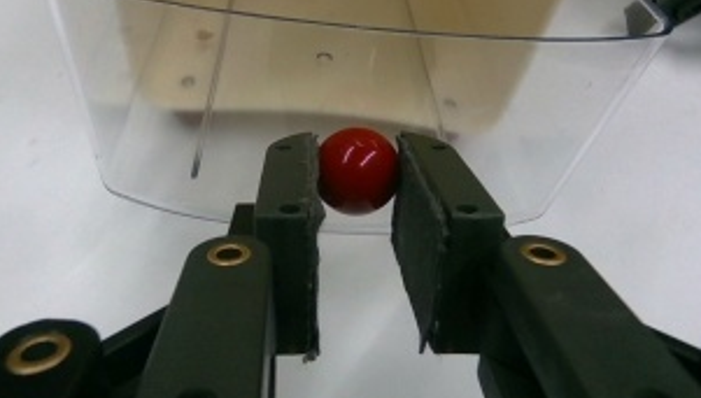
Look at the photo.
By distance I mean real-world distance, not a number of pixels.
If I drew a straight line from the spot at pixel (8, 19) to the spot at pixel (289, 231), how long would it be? about 206 millimetres
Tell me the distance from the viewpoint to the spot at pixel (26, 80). about 187 millimetres
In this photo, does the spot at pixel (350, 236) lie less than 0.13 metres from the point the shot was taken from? no
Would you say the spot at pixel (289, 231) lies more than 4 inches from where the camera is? no
